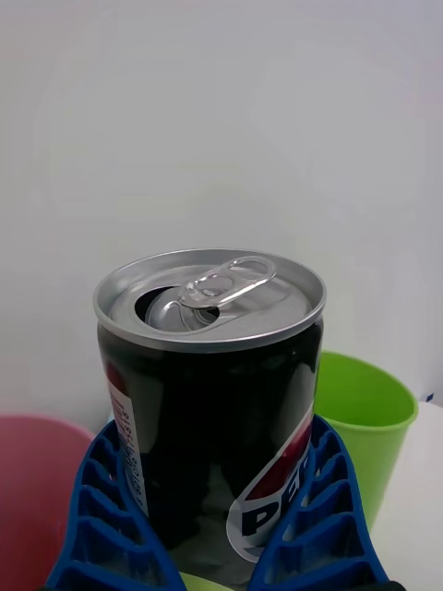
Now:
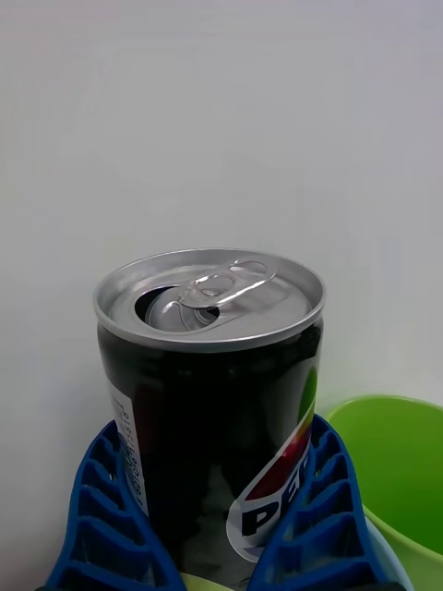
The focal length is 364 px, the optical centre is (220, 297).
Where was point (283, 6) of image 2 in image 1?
[244, 84]
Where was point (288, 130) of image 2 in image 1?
[245, 154]
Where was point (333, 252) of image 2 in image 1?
[277, 236]
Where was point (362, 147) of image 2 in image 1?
[296, 168]
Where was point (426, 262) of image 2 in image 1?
[352, 255]
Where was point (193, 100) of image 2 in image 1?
[188, 132]
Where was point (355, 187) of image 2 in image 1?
[292, 194]
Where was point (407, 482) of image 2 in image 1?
[333, 417]
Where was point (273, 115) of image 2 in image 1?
[236, 144]
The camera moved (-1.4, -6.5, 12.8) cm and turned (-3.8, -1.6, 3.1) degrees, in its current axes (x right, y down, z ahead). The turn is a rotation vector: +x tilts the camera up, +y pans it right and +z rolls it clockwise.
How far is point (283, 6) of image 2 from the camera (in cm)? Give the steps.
In image 1: (244, 84)
Lens distortion: small
With the camera's turn undone = (244, 84) rotated by (3.8, 1.6, -3.1) degrees = (243, 48)
Disparity in y = 48 - 6 = 42 px
Pixels from centre = 48 - 297 = -249 px
Depth = (focal length * move down - pixels from centre * move ahead) / disparity = (364 * (-6.5) - (-249) * 12.8) / 42 = (-2366 - (-3187.2)) / 42 = 821.2 / 42 = 19.6 cm
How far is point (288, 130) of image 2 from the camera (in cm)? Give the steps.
In image 1: (245, 154)
Lens distortion: small
With the camera's turn undone = (245, 154) rotated by (3.8, 1.6, -3.1) degrees = (247, 124)
Disparity in x = 247 - 288 = -41 px
Pixels from centre = 247 - 220 = 27 px
Depth = (focal length * move right - pixels from centre * move ahead) / disparity = (364 * (-1.4) - 27 * 12.8) / (-41) = (-509.6 - 345.6) / (-41) = -855.2 / (-41) = 20.9 cm
